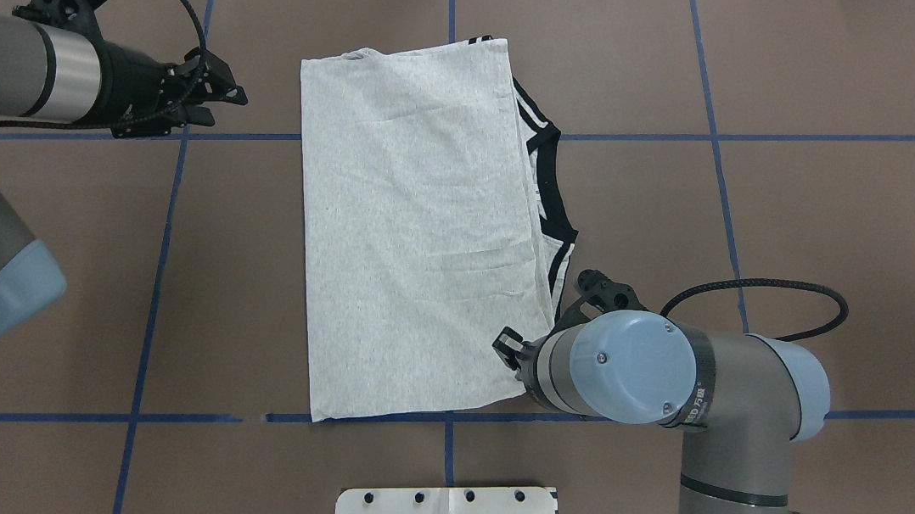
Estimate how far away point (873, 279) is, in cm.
82.6
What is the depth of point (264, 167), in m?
0.881
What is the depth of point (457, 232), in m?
0.837
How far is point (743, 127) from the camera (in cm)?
90.7
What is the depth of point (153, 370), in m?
0.770
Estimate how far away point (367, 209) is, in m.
0.853
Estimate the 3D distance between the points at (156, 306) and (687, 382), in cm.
69.2
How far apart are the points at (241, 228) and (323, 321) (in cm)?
18.9
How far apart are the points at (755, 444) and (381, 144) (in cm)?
62.4
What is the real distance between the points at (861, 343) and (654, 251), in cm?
29.3
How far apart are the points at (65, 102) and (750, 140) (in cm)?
86.5
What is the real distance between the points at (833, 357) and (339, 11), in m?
0.893
